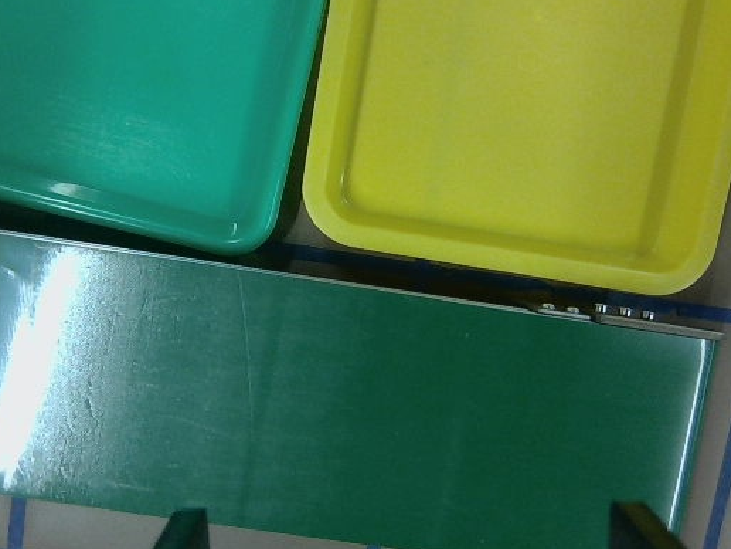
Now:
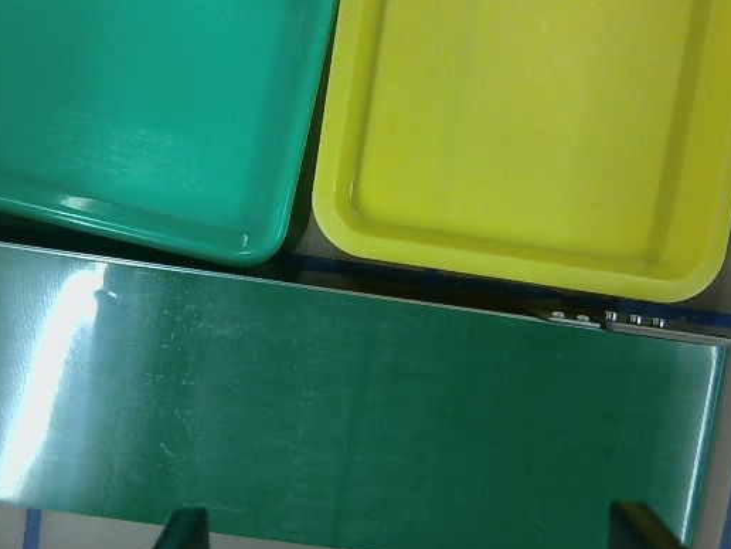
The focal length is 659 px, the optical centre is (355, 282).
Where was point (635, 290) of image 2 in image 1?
[625, 282]
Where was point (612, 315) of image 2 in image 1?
[602, 307]
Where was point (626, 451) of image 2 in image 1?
[614, 444]
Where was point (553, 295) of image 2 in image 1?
[543, 287]
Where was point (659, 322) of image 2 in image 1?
[649, 315]
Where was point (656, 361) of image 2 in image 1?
[645, 353]
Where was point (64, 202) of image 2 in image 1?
[51, 187]
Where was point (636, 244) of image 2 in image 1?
[627, 236]
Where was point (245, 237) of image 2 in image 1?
[234, 226]
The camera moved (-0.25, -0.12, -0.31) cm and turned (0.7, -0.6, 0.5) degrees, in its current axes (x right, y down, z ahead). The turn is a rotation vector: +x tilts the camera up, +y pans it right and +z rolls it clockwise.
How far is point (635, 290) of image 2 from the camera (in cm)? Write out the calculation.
Match in image 1: (625, 282)
Lens distortion: small
Corrected for the turn = (625, 282) rotated by (-0.7, 0.6, -0.5) degrees = (633, 288)
Disparity in x = 633 - 635 = -2 px, too small to triangulate
Estimated depth: about 41.7 cm
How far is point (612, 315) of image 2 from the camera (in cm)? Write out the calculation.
Match in image 1: (602, 307)
Lens distortion: small
Corrected for the turn = (602, 307) rotated by (-0.7, 0.6, -0.5) degrees = (610, 313)
Disparity in x = 610 - 612 = -2 px, too small to triangulate
Estimated depth: about 39.0 cm
